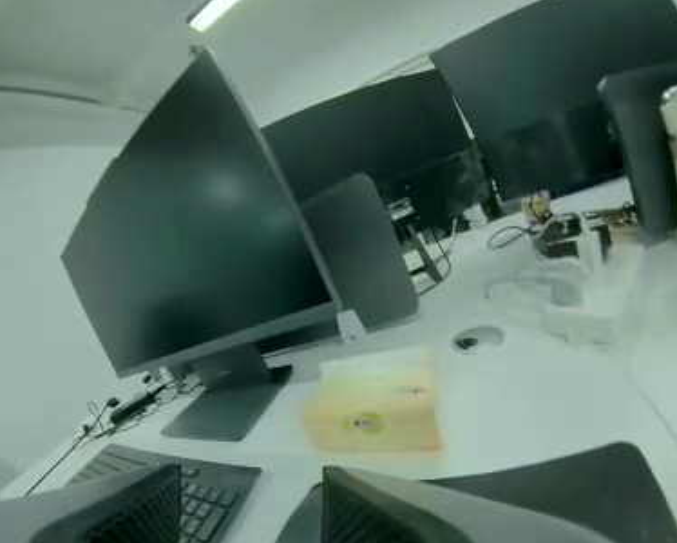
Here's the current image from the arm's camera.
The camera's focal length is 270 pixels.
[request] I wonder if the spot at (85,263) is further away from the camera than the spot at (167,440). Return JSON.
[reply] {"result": true}
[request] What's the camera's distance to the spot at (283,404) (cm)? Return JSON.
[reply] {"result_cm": 34.5}
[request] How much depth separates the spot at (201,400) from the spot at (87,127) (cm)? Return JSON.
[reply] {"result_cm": 137.5}
